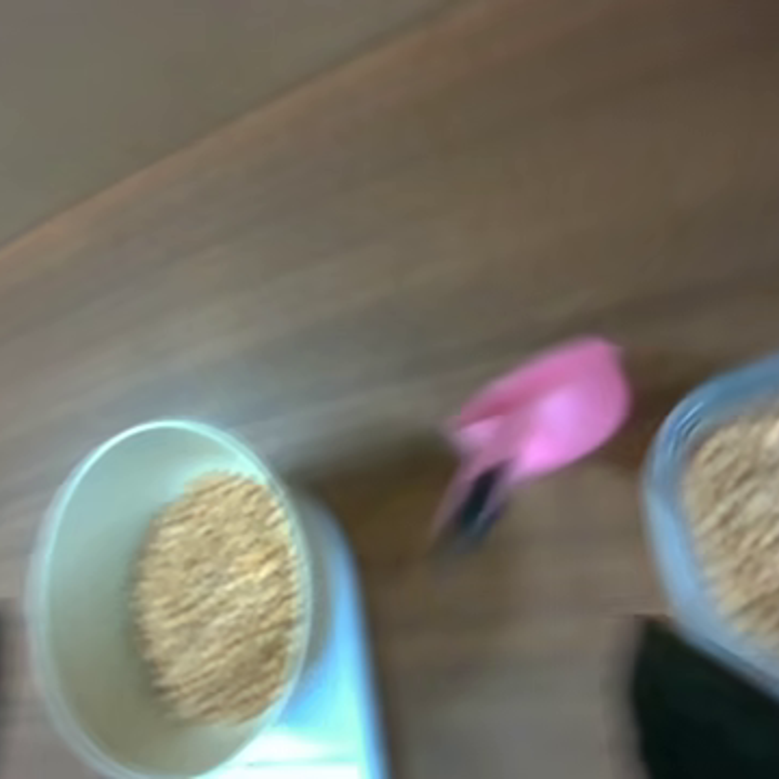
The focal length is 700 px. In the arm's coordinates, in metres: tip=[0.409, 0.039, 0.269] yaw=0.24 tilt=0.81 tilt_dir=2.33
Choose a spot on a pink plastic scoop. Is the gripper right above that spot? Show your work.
Pink plastic scoop: pixel (550, 410)
Where the gripper would land: (590, 593)
Error right in the image ≈ -0.006 m
Error up in the image ≈ 0.083 m
Image right, in the arm's axes = (cos(yaw), sin(yaw)) = (cos(0.24), sin(0.24)) = (0.971, 0.238)
Image up, in the arm's axes = (-sin(yaw), cos(yaw)) = (-0.238, 0.971)
Move = error right * image right + error up * image up = -0.006 * (0.971, 0.238) + 0.083 * (-0.238, 0.971) = (-0.026, 0.079) m
Goal = tip + move = (0.409, 0.039) + (-0.026, 0.079) = (0.383, 0.118) m
Distance to move = sqrt((-0.026)^2 + 0.079^2) = 0.083 m
Lined up (within 0.02 m)? 0.083 >= 0.02, so no
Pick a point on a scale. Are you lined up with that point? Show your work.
Scale: pixel (325, 738)
Where the gripper would land: (590, 593)
Error right in the image ≈ -0.134 m
Error up in the image ≈ -0.074 m
Image right, in the arm's axes = (cos(yaw), sin(yaw)) = (cos(0.24), sin(0.24)) = (0.971, 0.238)
Image up, in the arm's axes = (-sin(yaw), cos(yaw)) = (-0.238, 0.971)
Move = error right * image right + error up * image up = -0.134 * (0.971, 0.238) + (-0.074) * (-0.238, 0.971) = (-0.113, -0.104) m
Goal = tip + move = (0.409, 0.039) + (-0.113, -0.104) = (0.296, -0.065) m
Distance to move = sqrt((-0.113)^2 + (-0.104)^2) = 0.154 m
Lined up (within 0.02 m)? 0.154 >= 0.02, so no
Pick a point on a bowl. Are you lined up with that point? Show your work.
Bowl: pixel (122, 732)
Where the gripper would land: (590, 593)
Error right in the image ≈ -0.219 m
Error up in the image ≈ -0.069 m
Image right, in the arm's axes = (cos(yaw), sin(yaw)) = (cos(0.24), sin(0.24)) = (0.971, 0.238)
Image up, in the arm's axes = (-sin(yaw), cos(yaw)) = (-0.238, 0.971)
Move = error right * image right + error up * image up = -0.219 * (0.971, 0.238) + (-0.069) * (-0.238, 0.971) = (-0.196, -0.119) m
Goal = tip + move = (0.409, 0.039) + (-0.196, -0.119) = (0.213, -0.080) m
Distance to move = sqrt((-0.196)^2 + (-0.119)^2) = 0.229 m
Lined up (within 0.02 m)? 0.229 >= 0.02, so no
